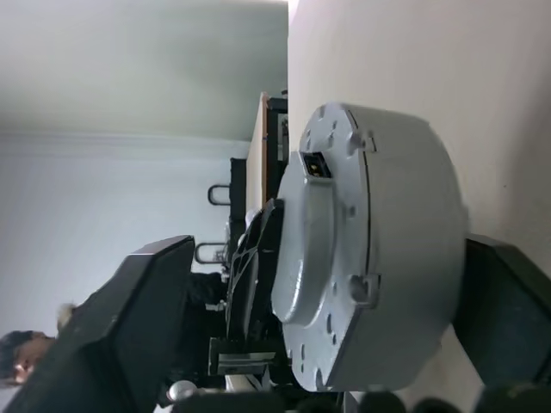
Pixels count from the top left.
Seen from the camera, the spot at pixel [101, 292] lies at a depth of 2.4 inches.
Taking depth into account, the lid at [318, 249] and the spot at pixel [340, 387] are 1.5 inches apart.
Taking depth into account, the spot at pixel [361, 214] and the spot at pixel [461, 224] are 1.0 inches apart.
